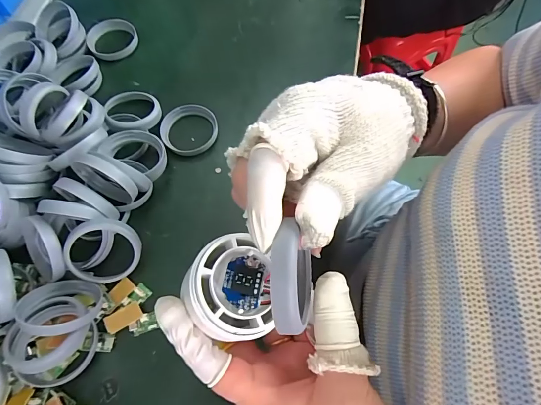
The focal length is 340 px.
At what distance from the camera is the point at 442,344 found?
17.9 centimetres

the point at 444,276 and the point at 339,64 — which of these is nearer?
the point at 444,276

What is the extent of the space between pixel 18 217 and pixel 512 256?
0.368m

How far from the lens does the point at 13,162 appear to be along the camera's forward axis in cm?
30.1

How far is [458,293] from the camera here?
0.598ft

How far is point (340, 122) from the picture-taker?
18.0 centimetres

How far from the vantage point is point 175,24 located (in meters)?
0.441

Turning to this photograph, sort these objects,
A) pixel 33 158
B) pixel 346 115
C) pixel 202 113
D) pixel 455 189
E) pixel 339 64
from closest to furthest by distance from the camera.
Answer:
1. pixel 346 115
2. pixel 455 189
3. pixel 33 158
4. pixel 202 113
5. pixel 339 64

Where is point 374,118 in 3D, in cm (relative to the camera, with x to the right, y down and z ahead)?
(5.5, -4.5, 18.1)

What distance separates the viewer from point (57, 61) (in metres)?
0.397

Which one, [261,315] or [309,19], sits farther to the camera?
[309,19]

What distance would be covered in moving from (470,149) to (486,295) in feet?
0.296

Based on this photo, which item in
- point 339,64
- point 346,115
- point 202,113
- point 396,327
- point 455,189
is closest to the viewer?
point 346,115

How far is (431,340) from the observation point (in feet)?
0.608

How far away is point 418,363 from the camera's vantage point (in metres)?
0.190

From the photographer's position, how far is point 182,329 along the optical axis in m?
0.190

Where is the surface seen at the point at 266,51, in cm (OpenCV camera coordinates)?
(-0.5, -18.9, 42.5)

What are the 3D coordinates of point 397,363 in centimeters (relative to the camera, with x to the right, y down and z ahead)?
(9.6, 12.2, 25.7)

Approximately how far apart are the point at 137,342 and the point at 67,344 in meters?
0.052

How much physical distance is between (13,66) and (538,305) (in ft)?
1.789

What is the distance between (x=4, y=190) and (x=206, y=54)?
0.852 feet

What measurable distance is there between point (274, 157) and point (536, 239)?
0.135 meters
